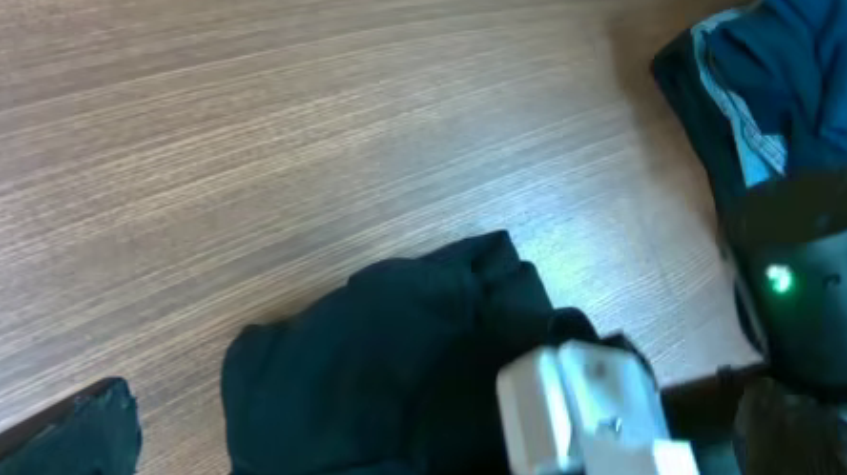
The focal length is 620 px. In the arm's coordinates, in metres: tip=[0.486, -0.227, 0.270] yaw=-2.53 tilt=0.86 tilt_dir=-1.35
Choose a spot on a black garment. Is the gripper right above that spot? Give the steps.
Black garment: at (357, 382)
Spot straight below the gripper: (229, 397)
Offset right in the picture ≈ 0.061 m
Offset up in the picture ≈ 0.009 m
Picture right, in the arm's axes = (cos(yaw), sin(yaw)) = (cos(-2.53), sin(-2.53)) = (-0.819, -0.574)
Picture up, in the arm's axes = (-sin(yaw), cos(yaw)) = (0.574, -0.819)
Move = offset right * picture right + offset up * picture up = 0.061 * (-0.819, -0.574) + 0.009 * (0.574, -0.819) = (-0.045, -0.042) m
Target = tip + move = (0.486, -0.227) + (-0.045, -0.042) = (0.441, -0.269) m
Distance to move = sqrt((-0.045)^2 + (-0.042)^2) = 0.062 m
Lined up (within 0.02 m)? 0.062 >= 0.02, so no
